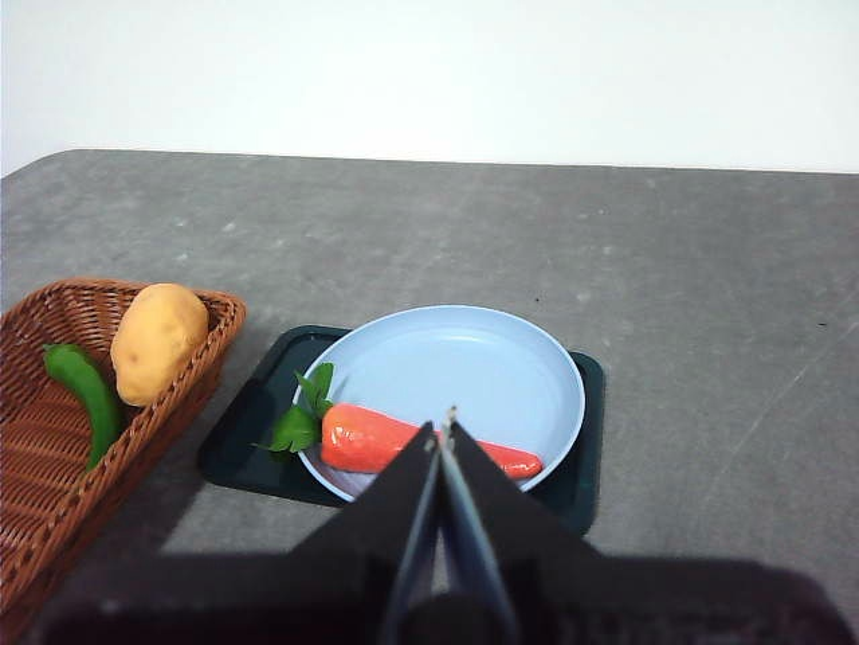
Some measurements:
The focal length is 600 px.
Suppose someone pokes the potato so it slides left in the picture; does it go toward the centre or away from the centre of the frame?
away from the centre

The potato never gets reached by a sideways scan starting at the image centre if the scan goes which way, left or right?
right

